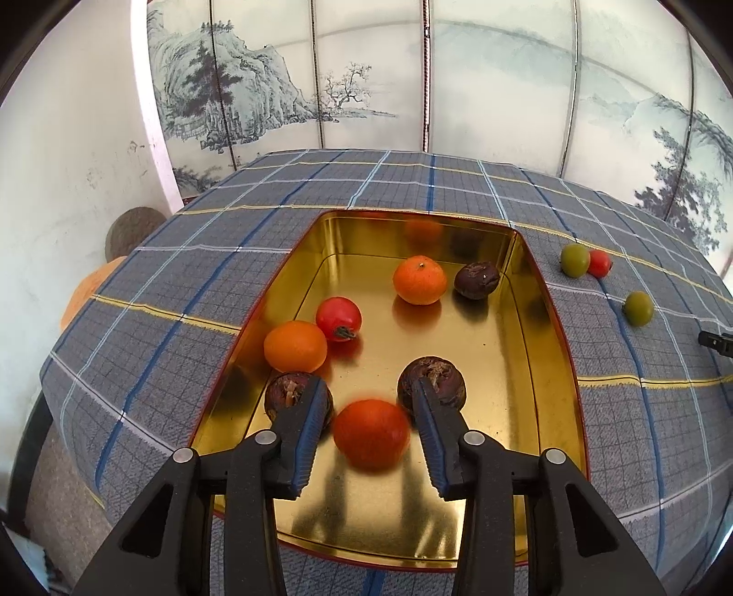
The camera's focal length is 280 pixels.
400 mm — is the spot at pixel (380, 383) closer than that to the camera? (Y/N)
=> Y
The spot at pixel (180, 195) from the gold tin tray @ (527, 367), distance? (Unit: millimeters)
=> 1879 mm
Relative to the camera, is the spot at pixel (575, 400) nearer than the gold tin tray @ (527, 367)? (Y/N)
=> Y
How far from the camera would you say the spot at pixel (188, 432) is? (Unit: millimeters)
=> 145 mm
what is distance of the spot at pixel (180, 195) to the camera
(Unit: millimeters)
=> 1346 mm
